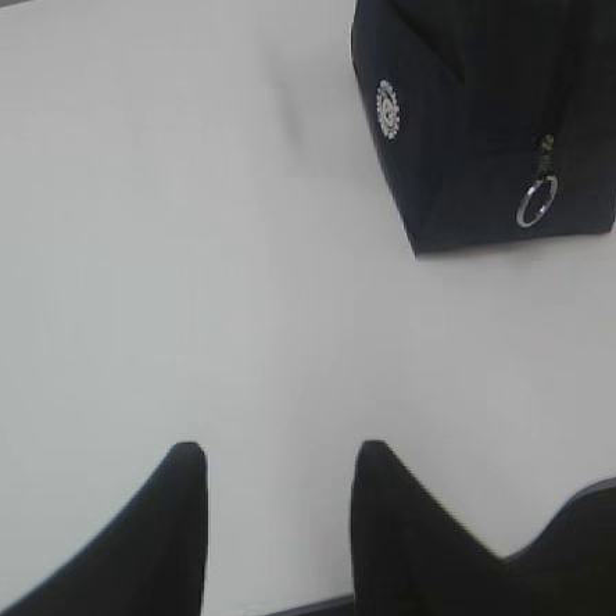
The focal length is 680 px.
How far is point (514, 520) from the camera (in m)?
0.27
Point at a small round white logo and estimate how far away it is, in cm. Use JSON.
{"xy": [386, 108], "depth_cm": 33.1}
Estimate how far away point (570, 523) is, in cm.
26.3
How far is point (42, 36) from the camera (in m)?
0.55
